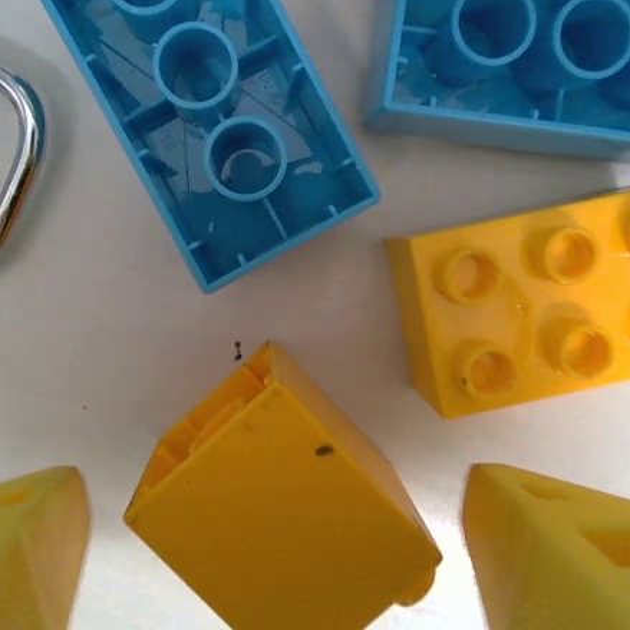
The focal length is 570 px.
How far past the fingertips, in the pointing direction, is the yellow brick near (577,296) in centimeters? 1.6 cm
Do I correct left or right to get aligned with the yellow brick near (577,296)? right
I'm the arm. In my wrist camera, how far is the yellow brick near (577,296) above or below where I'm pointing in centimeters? up 2.9 cm
